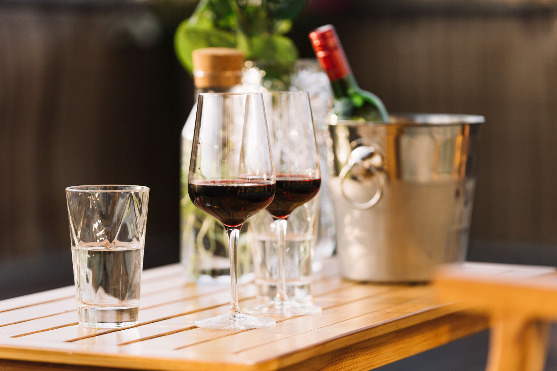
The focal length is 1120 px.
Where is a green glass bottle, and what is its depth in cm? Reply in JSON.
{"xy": [345, 80], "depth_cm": 136.0}
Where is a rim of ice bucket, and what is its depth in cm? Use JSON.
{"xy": [415, 119], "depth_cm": 150.2}
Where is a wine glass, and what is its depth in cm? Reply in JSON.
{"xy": [231, 178], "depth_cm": 111.2}
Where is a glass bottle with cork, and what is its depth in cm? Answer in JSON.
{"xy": [191, 219], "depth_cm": 138.3}
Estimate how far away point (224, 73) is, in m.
1.350
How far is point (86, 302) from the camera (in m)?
1.134
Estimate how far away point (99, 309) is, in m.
1.131
